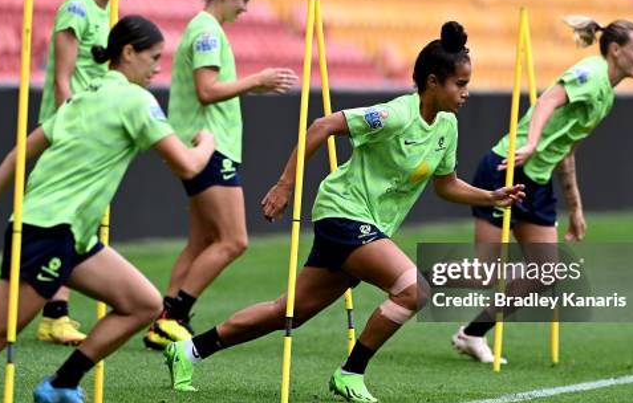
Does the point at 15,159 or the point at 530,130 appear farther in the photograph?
the point at 530,130

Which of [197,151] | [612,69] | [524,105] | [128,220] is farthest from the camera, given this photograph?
[524,105]

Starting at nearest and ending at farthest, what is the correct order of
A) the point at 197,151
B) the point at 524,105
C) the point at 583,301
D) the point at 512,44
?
1. the point at 197,151
2. the point at 583,301
3. the point at 524,105
4. the point at 512,44

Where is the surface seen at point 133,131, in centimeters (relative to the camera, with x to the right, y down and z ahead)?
(-72, -27, 1314)

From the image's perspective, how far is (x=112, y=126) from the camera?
1317 cm

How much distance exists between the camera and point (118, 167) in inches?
525

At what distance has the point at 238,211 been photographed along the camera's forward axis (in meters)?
19.6

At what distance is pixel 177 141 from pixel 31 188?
0.64 m

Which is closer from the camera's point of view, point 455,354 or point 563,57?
point 455,354

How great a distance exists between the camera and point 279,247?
3325cm

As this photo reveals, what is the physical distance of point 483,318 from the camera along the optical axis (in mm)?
20322

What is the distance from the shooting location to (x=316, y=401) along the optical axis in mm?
16018

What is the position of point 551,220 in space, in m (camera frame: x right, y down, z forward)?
(1.43, 0.12, 20.30)

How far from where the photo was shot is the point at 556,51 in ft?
159

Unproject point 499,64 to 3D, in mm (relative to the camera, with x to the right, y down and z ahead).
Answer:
(2492, -1869, 45291)

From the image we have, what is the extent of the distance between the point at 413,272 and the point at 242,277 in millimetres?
12841

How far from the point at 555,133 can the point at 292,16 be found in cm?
2085

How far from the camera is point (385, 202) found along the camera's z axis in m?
16.0

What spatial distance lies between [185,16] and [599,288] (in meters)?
9.52

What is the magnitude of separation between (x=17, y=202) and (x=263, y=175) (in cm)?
2130

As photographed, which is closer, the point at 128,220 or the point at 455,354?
the point at 455,354

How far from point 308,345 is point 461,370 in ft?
6.51

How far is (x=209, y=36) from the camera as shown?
19.0m
